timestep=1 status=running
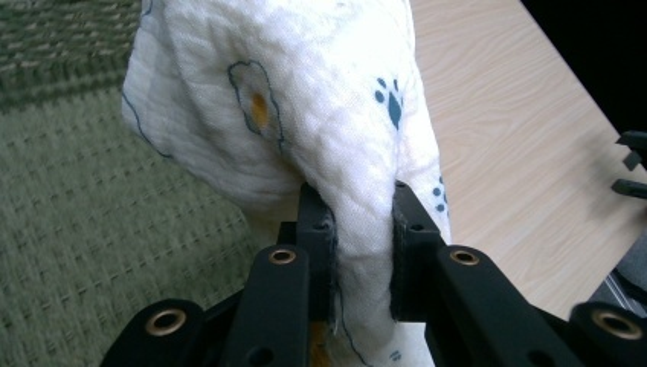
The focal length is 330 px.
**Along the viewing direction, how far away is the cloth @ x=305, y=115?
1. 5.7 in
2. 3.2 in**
2.

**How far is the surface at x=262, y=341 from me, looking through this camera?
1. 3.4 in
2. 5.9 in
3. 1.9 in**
3.

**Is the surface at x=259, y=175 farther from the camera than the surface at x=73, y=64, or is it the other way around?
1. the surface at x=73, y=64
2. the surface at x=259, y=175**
1.

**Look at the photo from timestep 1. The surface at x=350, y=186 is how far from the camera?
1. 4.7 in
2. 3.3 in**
2.

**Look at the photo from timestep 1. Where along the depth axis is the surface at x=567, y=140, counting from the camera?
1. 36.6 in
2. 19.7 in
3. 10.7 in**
2.

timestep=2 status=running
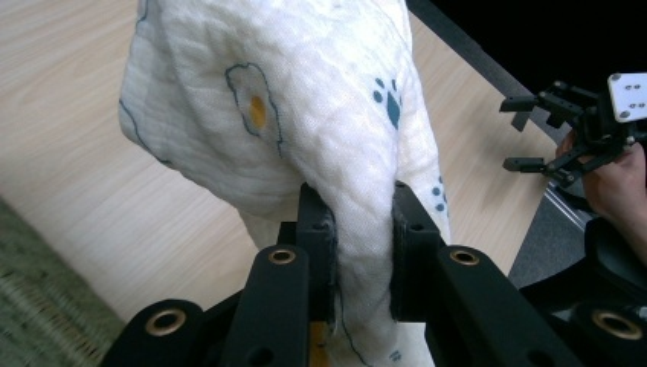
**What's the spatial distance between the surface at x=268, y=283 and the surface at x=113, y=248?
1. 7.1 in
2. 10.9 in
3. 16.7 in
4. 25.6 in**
2.

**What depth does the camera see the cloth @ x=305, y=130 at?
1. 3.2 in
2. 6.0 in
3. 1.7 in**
1.

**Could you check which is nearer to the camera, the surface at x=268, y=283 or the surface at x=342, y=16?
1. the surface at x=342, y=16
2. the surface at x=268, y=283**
2.

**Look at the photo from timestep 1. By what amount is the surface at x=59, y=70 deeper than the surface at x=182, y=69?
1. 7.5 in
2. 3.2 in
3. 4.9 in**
1.

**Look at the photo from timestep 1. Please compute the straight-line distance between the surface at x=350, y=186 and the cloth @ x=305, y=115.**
0.8 in

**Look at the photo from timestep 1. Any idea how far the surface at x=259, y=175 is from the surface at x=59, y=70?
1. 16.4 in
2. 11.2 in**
2.

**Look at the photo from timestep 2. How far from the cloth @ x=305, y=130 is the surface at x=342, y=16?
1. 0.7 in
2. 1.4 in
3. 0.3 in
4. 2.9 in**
2.

